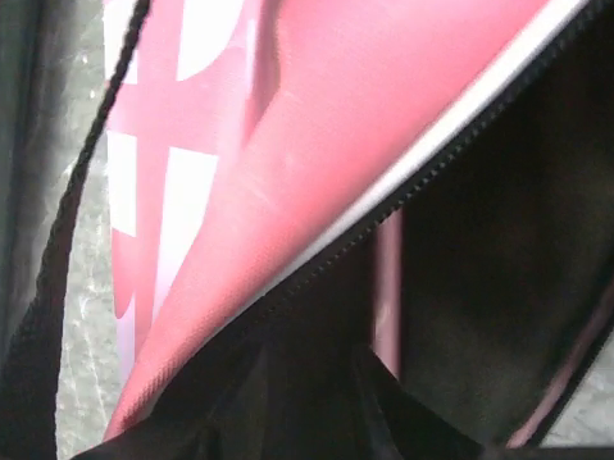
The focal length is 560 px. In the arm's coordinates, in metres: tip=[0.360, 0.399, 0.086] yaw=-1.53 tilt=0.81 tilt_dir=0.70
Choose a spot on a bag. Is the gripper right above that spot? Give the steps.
Bag: pixel (545, 92)
Spot straight below the gripper: (377, 313)
Error right in the picture ≈ 0.043 m
Error up in the picture ≈ 0.068 m
Picture right, in the arm's axes = (cos(yaw), sin(yaw)) = (cos(-1.53), sin(-1.53)) = (0.041, -0.999)
Picture up, in the arm's axes = (-sin(yaw), cos(yaw)) = (0.999, 0.041)
Move = error right · picture right + error up · picture up = 0.043 · (0.041, -0.999) + 0.068 · (0.999, 0.041) = (0.070, -0.040) m
Target = tip + move = (0.360, 0.399) + (0.070, -0.040) = (0.430, 0.359) m
Length of the move = √(0.070² + (-0.040)²) = 0.081 m
Lined up (within 0.02 m)? 0.081 ≥ 0.02, so no
